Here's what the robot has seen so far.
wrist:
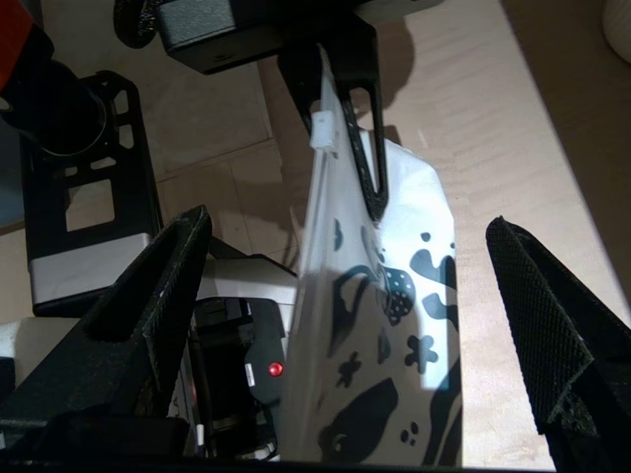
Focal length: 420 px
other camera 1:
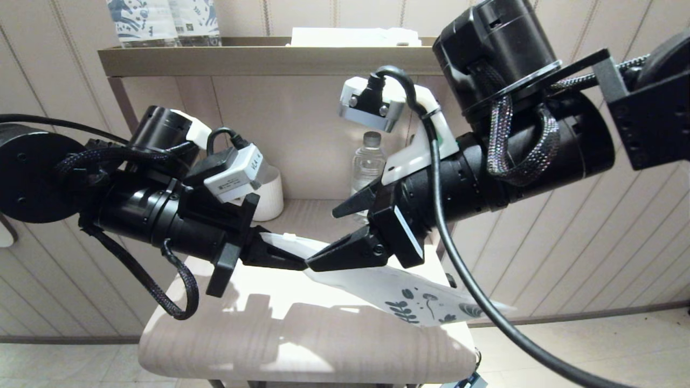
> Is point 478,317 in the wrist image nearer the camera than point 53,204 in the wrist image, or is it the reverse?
Point 478,317 in the wrist image
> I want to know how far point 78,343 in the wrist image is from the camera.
7.1 centimeters
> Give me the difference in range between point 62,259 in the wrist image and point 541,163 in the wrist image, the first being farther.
15.9 centimeters
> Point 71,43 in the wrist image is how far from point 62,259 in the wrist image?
120.8 centimeters
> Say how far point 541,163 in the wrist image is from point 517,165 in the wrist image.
1.7 centimeters
